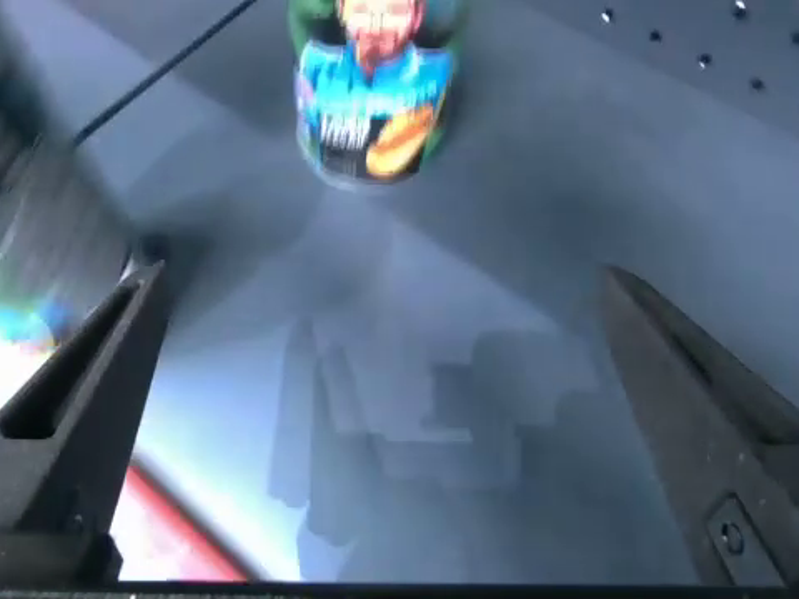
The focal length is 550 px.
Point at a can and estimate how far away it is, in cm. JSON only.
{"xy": [375, 44], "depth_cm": 17.6}
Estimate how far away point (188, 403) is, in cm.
20.2
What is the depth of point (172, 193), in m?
0.24
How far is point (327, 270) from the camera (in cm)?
22.4
